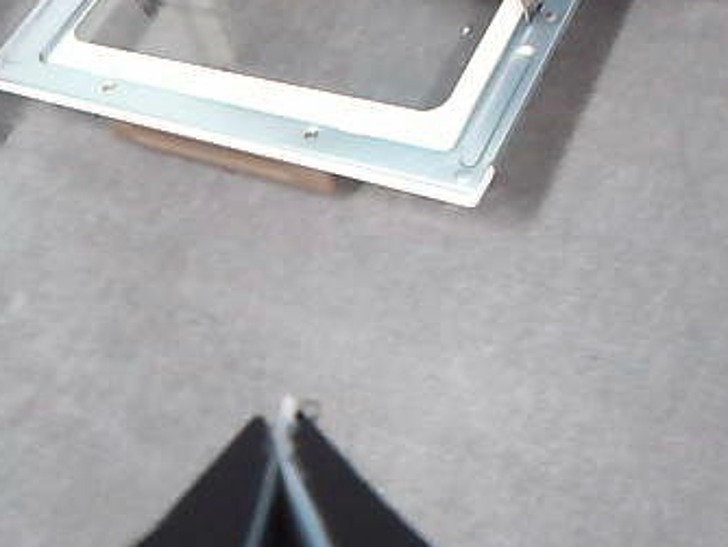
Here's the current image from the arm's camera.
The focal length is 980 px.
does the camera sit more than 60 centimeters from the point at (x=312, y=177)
no
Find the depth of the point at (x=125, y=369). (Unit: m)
0.457 meters
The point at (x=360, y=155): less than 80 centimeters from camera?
yes
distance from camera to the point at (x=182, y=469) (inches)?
16.7 inches
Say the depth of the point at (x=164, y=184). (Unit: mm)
512 millimeters
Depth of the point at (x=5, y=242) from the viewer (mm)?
514 millimeters
